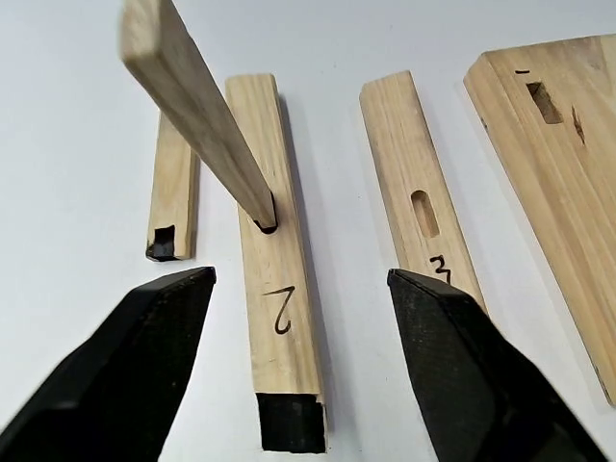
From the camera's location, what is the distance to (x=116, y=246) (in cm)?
19.4

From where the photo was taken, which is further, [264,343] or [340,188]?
[340,188]

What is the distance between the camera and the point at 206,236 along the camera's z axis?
19.4cm

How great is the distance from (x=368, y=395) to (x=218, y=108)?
159 mm

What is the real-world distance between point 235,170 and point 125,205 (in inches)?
5.35

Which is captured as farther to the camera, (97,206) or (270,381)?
(97,206)

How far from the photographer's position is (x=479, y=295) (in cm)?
16.2

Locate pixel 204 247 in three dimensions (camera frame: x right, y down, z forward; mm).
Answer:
(-68, -3, 192)

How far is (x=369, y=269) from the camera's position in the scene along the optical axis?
0.620 ft

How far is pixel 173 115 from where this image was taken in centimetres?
8.4

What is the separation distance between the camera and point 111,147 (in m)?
0.219

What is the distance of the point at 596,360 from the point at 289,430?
0.583ft

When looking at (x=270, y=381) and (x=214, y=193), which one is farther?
(x=214, y=193)

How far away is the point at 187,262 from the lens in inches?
7.43

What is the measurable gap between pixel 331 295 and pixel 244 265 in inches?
2.24

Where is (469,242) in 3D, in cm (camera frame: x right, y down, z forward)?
(10.7, -0.6, 19.4)

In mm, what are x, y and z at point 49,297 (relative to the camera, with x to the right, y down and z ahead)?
(-162, 29, 184)

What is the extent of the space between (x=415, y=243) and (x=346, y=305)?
55 millimetres

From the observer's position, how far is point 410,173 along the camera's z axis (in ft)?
0.605

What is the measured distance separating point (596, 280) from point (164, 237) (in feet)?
0.844

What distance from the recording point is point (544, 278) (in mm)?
187
